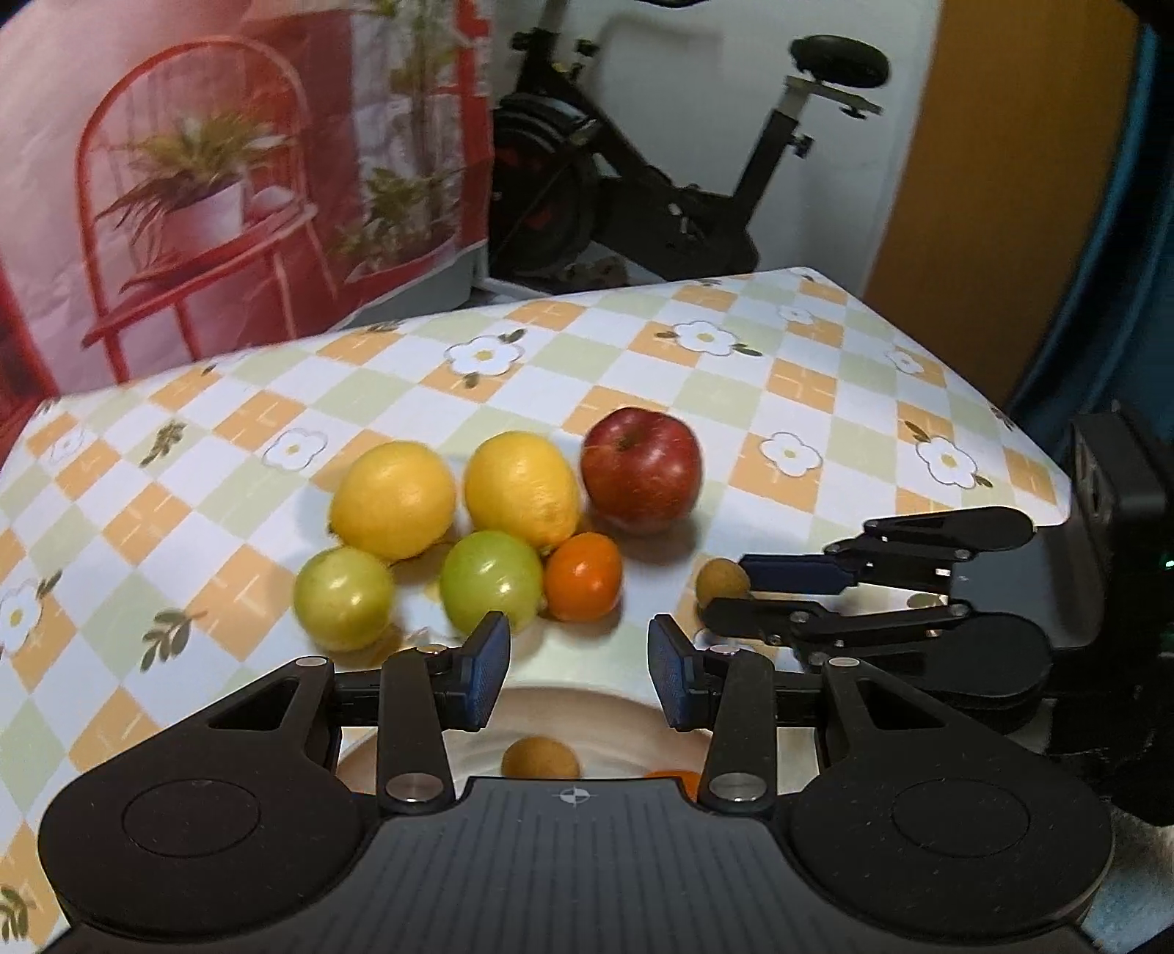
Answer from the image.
Operator: How do the orange at (585,571) and the exercise bike compare, which is closer to the camera?
Robot: the orange
Operator: will need to grip the orange at (585,571), how wide is it
Robot: 3.4 cm
Operator: Grasp planning: width of the red apple?
Robot: 5.9 cm
